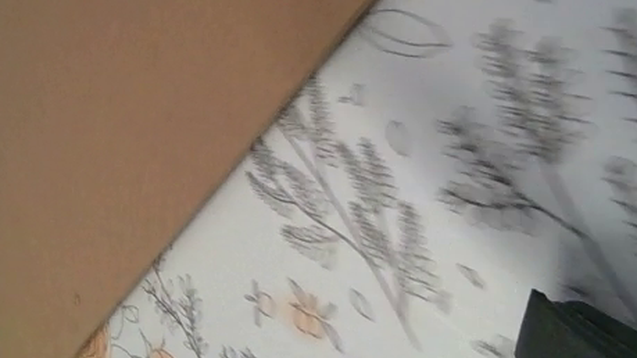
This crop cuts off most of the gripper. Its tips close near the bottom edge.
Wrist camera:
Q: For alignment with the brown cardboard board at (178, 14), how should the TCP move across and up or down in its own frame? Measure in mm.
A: Left by 22 mm; up by 33 mm
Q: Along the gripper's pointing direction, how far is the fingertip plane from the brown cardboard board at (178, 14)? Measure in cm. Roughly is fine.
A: 9 cm
